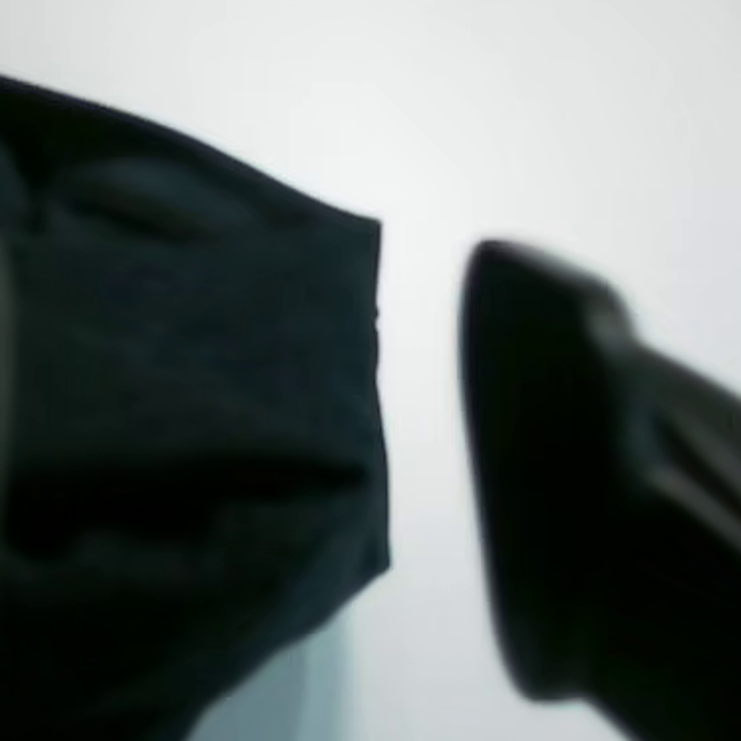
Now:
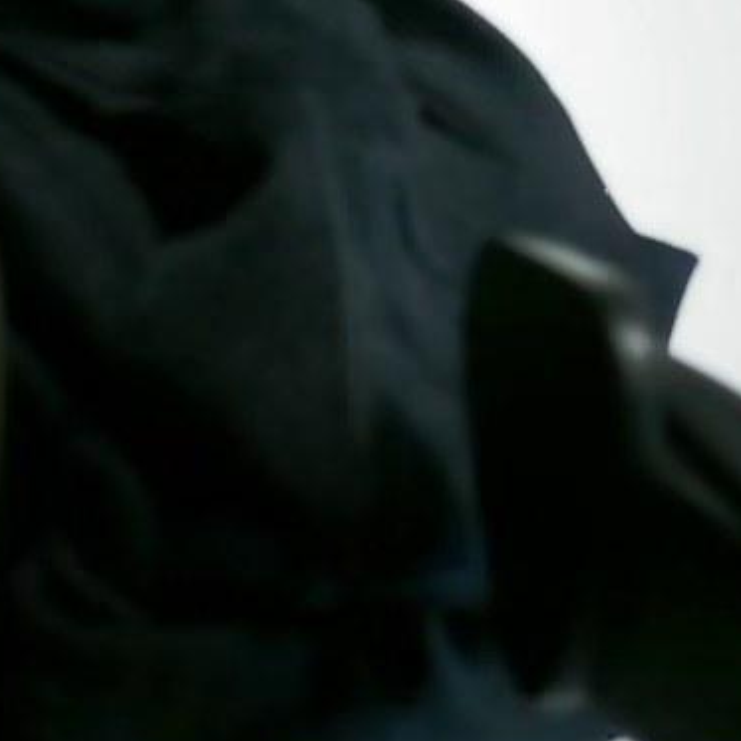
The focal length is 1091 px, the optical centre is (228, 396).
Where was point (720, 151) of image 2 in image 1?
[490, 179]
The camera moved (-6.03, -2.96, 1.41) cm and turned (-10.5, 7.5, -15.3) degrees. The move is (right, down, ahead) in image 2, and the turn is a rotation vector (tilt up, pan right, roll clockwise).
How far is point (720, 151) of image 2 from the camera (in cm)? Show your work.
In image 1: (490, 179)
Lens distortion: small
Without the rotation = (490, 179) rotated by (10.5, -7.5, 15.3) degrees = (429, 33)
Disparity in x = 429 − 720 = -291 px
Pixels from centre = 429 − 228 = 201 px
Depth = (focal length × move right − pixels from centre × move ahead) ÷ disparity = (1091 × (-6.03) − 201 × 1.41) ÷ (-291) = (-6578.73 − 283.41) ÷ (-291) = -6862.14 ÷ (-291) = 23.6 cm
